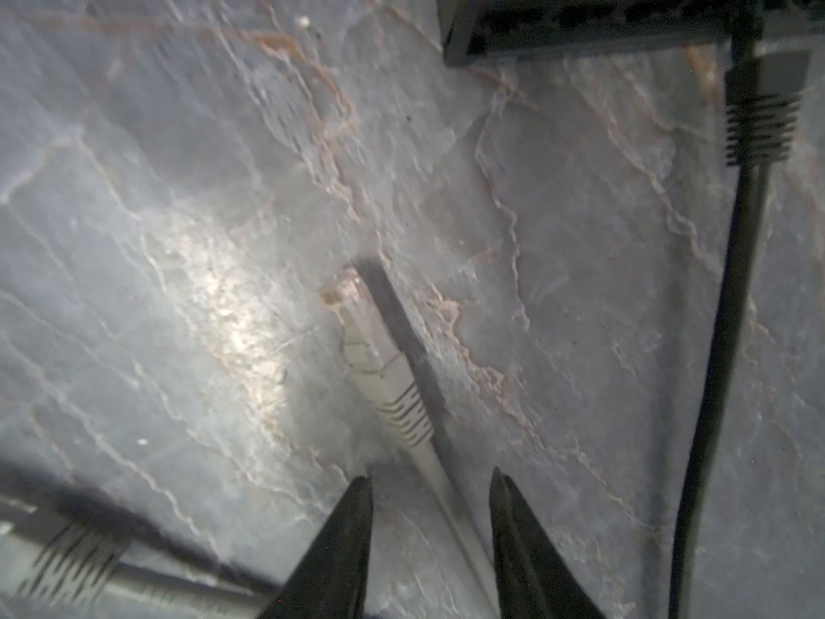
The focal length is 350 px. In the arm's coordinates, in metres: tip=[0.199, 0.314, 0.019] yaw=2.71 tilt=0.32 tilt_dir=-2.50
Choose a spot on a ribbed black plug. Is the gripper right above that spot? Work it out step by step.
Ribbed black plug: at (764, 82)
Spot straight below the gripper: (423, 478)
Gap right in the picture ≈ 0.076 m
Gap up in the picture ≈ 0.097 m
Picture right, in the arm's axes = (cos(yaw), sin(yaw)) = (cos(2.71), sin(2.71)) = (-0.908, 0.418)
Picture up, in the arm's axes = (-sin(yaw), cos(yaw)) = (-0.418, -0.908)
Move = gap right · picture right + gap up · picture up = 0.076 · (-0.908, 0.418) + 0.097 · (-0.418, -0.908) = (-0.110, -0.056) m
Target = tip + move = (0.199, 0.314) + (-0.110, -0.056) = (0.089, 0.258) m
Length of the move = √((-0.110)² + (-0.056)²) = 0.123 m
Lined up (within 0.02 m)? 0.123 ≥ 0.02, so no
